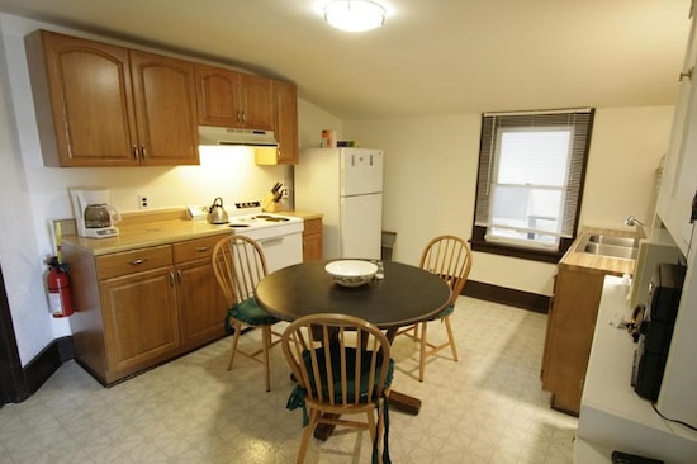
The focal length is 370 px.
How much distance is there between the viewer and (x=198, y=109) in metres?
2.94

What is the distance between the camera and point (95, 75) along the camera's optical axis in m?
2.41

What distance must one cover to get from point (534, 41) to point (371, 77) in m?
1.37

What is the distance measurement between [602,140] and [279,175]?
3074 mm

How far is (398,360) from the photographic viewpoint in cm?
268

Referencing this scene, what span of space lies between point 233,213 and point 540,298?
3094 mm

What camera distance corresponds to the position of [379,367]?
5.94ft

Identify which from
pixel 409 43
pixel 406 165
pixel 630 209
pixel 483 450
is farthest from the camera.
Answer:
pixel 406 165

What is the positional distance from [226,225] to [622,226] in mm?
3366

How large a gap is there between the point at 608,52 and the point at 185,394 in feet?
11.0

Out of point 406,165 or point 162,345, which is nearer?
point 162,345

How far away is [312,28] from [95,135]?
153cm

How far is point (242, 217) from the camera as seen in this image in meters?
3.56

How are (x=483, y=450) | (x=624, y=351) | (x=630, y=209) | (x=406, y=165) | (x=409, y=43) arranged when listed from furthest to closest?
(x=406, y=165)
(x=630, y=209)
(x=409, y=43)
(x=483, y=450)
(x=624, y=351)

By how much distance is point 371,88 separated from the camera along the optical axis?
346 cm

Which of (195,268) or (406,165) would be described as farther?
(406,165)

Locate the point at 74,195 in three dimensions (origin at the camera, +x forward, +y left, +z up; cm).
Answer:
(255, 180, 23)

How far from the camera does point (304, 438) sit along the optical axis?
1660 mm

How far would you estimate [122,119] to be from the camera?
8.37 ft

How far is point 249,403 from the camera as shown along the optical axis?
2.23m

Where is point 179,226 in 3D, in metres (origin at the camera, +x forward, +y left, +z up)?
(2.94, 1.30, 0.04)

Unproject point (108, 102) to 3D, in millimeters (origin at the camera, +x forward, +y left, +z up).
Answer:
(2475, 1524, 824)

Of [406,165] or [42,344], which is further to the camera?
[406,165]
